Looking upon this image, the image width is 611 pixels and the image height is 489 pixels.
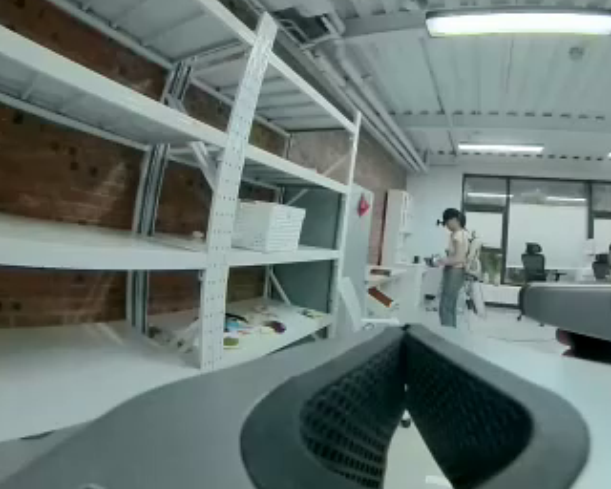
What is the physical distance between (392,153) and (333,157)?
178.3 centimetres

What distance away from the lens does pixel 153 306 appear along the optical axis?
62.26 inches

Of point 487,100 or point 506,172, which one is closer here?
point 487,100

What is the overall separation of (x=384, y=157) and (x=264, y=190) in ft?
8.626

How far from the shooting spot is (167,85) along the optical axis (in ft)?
4.343

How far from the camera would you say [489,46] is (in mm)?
1699

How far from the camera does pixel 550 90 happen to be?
1.940 m

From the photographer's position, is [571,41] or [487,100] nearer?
[571,41]

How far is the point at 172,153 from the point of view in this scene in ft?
4.691

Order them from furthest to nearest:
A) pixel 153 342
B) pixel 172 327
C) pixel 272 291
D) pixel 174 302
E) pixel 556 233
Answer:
pixel 556 233, pixel 272 291, pixel 174 302, pixel 172 327, pixel 153 342

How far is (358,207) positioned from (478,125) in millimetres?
2247

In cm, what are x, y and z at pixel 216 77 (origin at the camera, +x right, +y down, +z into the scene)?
(-51.4, -84.5, 140.9)

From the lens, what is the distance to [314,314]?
181.6 cm

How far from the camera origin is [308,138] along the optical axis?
2.462 m

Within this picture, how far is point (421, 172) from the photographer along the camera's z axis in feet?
16.163

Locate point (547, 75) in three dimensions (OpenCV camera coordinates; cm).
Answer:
(218.7, -157.5, 174.3)

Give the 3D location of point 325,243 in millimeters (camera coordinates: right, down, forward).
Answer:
(134, -5, 2021)

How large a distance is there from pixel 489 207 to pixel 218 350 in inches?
192.37

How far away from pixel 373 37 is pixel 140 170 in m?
1.775

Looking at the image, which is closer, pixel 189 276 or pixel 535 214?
pixel 189 276

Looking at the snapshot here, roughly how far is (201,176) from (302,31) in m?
1.323

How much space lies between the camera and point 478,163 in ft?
14.358

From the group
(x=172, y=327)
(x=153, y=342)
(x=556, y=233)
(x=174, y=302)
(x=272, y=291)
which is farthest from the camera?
(x=556, y=233)
